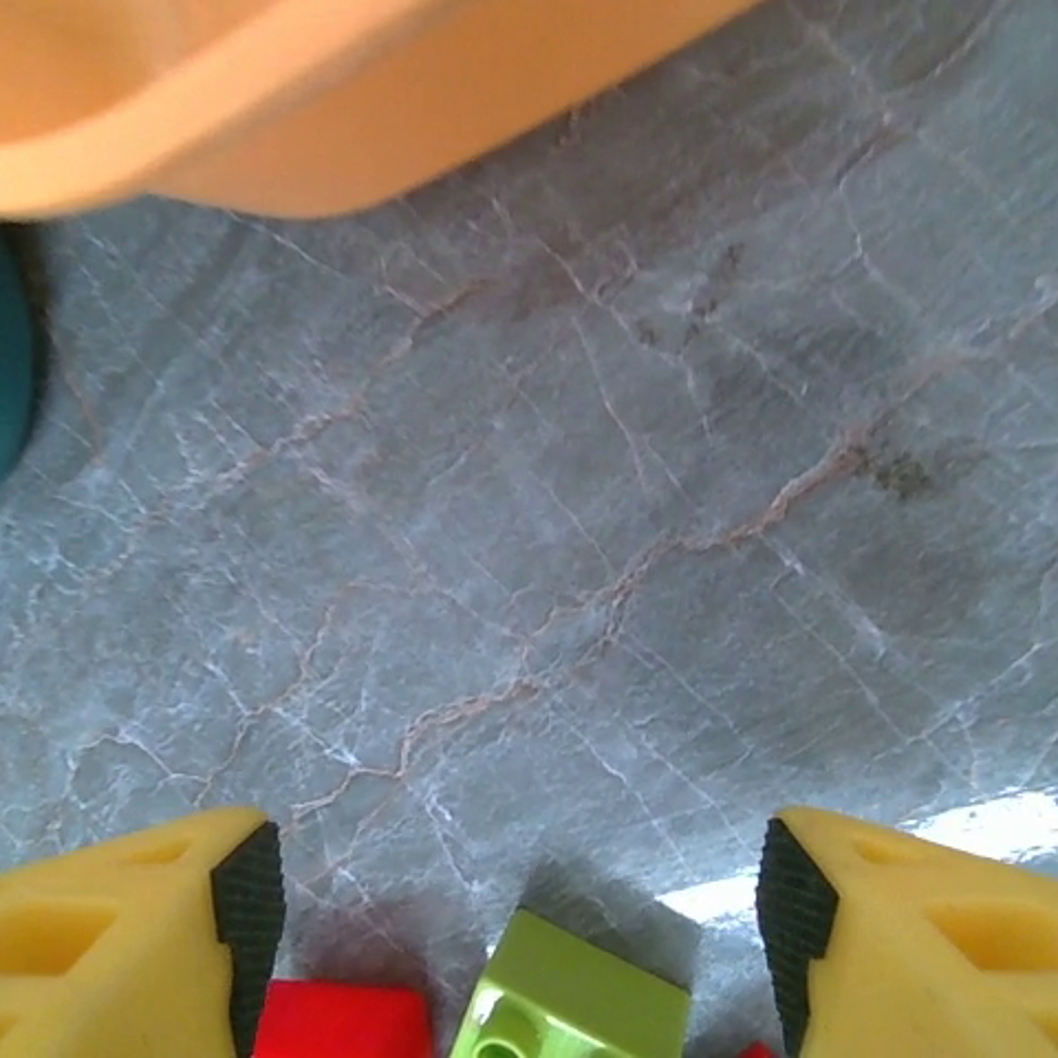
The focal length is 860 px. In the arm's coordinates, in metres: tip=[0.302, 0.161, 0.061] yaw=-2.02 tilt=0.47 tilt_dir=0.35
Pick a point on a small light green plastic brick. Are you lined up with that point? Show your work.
Small light green plastic brick: at (554, 997)
Spot straight below the gripper: (617, 707)
Error right in the picture ≈ -0.005 m
Error up in the picture ≈ -0.041 m
Picture right, in the arm's axes = (cos(yaw), sin(yaw)) = (cos(-2.02), sin(-2.02)) = (-0.434, -0.901)
Picture up, in the arm's axes = (-sin(yaw), cos(yaw)) = (0.901, -0.434)
Move = error right * picture right + error up * picture up = -0.005 * (-0.434, -0.901) + (-0.041) * (0.901, -0.434) = (-0.035, 0.022) m
Goal = tip + move = (0.302, 0.161) + (-0.035, 0.022) = (0.267, 0.183) m
Length of the move = sqrt((-0.035)^2 + 0.022^2) = 0.041 m
Lined up (within 0.02 m)? 0.041 >= 0.02, so no
